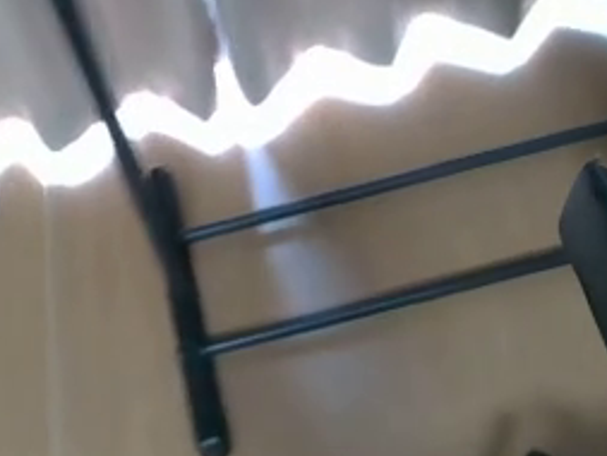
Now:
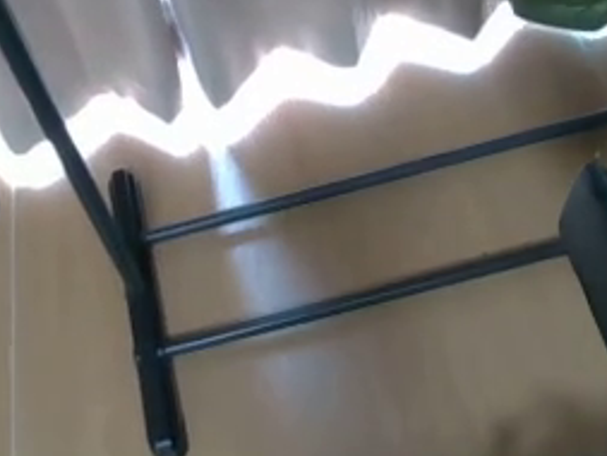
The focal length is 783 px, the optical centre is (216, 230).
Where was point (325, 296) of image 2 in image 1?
[364, 295]
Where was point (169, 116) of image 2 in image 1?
[205, 114]
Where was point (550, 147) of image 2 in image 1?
[589, 146]
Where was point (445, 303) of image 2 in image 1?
[488, 302]
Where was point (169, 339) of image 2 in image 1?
[210, 338]
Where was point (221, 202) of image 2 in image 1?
[259, 201]
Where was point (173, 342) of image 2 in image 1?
[215, 340]
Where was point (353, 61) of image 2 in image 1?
[389, 60]
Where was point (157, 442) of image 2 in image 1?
[203, 440]
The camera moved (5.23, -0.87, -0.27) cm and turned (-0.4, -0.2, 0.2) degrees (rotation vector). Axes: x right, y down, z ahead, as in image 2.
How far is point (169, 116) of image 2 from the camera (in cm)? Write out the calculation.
In image 1: (205, 114)
Lens distortion: small
Corrected for the turn = (205, 114) rotated by (0.4, 0.2, -0.2) degrees = (207, 108)
Disparity in x = 207 - 169 = 38 px
Pixels from centre = 207 - 216 = -9 px
Depth = (focal length · move right - pixels from centre · move ahead) / disparity = (783 · 5.23 - (-9) · (-0.27)) / 38 = (4095.09 - 2.43) / 38 = 4092.66 / 38 = 107.7 cm
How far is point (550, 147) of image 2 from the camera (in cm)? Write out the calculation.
In image 1: (589, 146)
Lens distortion: small
Corrected for the turn = (589, 146) rotated by (0.4, 0.2, -0.2) degrees = (592, 139)
Disparity in x = 592 - 550 = 42 px
Pixels from centre = 592 - 216 = 376 px
Depth = (focal length · move right - pixels from centre · move ahead) / disparity = (783 · 5.23 - 376 · (-0.27)) / 42 = (4095.09 - (-101.52)) / 42 = 4196.61 / 42 = 99.9 cm
